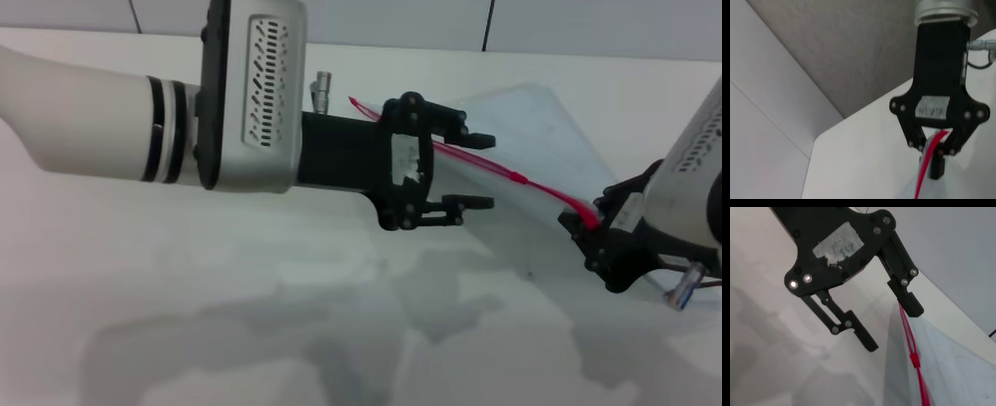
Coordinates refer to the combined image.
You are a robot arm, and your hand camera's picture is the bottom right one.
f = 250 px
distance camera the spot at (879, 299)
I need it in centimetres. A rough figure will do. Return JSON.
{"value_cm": 43}

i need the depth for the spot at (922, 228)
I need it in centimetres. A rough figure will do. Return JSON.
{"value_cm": 49}

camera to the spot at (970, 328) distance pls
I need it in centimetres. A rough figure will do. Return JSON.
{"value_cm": 46}

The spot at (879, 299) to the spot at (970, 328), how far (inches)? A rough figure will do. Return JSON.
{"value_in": 7}

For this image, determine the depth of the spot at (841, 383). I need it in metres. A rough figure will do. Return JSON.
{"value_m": 0.31}

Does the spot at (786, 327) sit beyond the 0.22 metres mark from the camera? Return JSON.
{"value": true}

